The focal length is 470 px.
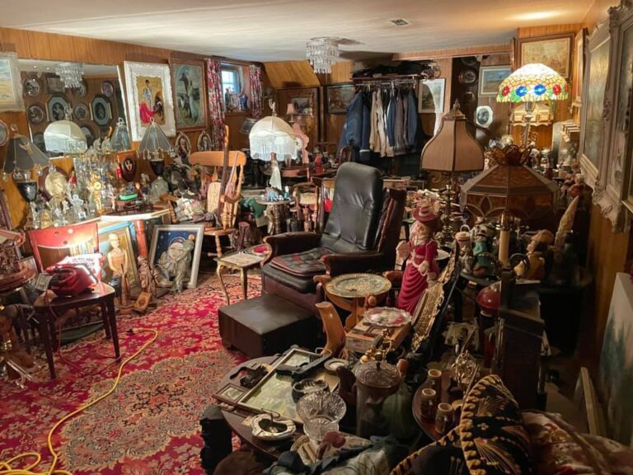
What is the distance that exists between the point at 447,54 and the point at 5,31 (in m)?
4.96

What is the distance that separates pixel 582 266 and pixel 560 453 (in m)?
1.79

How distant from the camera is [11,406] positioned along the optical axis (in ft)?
9.10

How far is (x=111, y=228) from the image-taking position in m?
4.29

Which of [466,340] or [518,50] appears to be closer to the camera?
[466,340]

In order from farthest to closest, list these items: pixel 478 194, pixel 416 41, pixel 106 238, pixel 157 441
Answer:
pixel 416 41 → pixel 106 238 → pixel 157 441 → pixel 478 194

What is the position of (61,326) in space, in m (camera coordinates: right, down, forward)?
(-1.78, 0.62, 3.27)

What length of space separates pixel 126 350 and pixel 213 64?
156 inches

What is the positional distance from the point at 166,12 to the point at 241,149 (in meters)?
3.44

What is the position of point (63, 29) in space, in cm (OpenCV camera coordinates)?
(-200, -164, 371)

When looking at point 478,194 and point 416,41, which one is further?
point 416,41

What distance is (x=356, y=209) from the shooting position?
145 inches

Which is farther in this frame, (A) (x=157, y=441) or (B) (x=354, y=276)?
(B) (x=354, y=276)

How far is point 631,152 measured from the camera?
133cm

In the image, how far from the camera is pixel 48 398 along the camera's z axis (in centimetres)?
283

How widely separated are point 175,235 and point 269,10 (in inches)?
93.5

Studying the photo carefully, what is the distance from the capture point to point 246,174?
6207mm

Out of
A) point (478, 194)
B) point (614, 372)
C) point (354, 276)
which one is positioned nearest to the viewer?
point (614, 372)

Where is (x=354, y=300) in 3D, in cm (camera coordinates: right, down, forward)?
(23, 38, 280)

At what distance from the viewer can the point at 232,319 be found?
125 inches

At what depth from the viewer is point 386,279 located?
116 inches

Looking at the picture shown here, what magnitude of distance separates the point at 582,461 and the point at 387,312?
137cm

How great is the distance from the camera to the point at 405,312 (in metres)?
2.43
